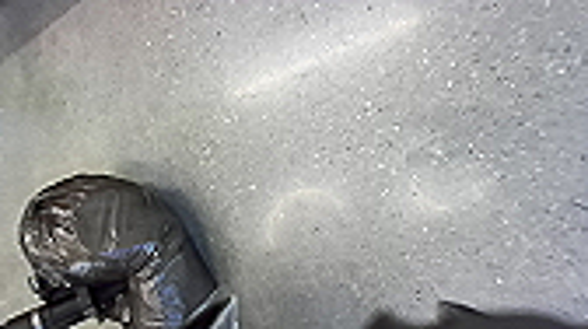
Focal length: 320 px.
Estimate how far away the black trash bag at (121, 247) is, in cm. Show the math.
True size ≈ 16.8 cm
Edge pixels: (103, 285), (150, 191)
Size in pixels = √((150 - 103)² + (285 - 191)²) = 105 px
Distance = focal length × true size / size in pixels = 320 × 16.8 / 105 = 51.2 cm
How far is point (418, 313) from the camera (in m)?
0.44
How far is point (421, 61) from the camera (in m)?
0.41
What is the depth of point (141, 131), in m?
0.66
